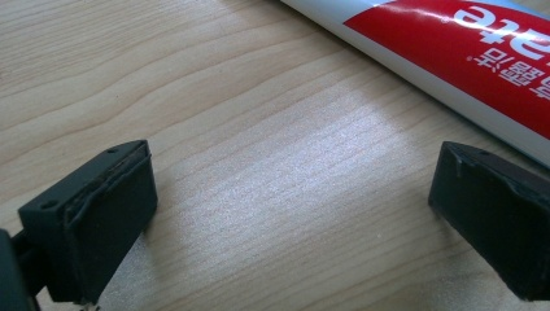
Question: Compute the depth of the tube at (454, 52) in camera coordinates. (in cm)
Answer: 9.4 cm

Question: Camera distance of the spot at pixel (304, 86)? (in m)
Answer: 0.117 m

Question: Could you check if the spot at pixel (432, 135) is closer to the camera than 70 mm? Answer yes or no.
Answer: no

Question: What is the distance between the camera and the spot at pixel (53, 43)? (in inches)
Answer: 4.9 in

